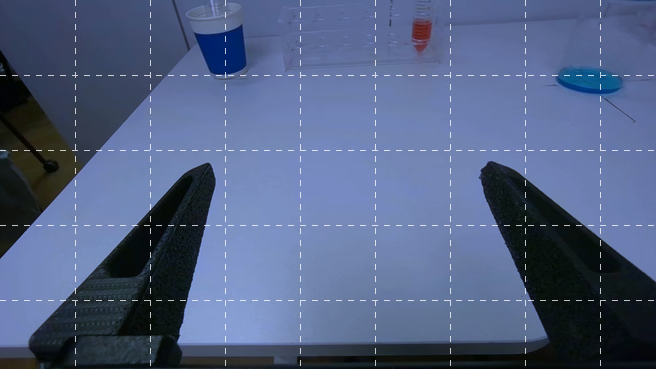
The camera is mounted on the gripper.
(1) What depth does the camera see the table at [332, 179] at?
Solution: 32.0 centimetres.
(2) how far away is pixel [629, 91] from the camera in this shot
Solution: 39.7 centimetres.
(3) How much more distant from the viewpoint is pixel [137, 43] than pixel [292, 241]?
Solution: 45.9 centimetres.
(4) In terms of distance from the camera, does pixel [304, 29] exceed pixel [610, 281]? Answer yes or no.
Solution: Yes.
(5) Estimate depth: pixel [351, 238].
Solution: 26.5 centimetres.
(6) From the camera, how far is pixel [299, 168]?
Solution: 33.6 centimetres.
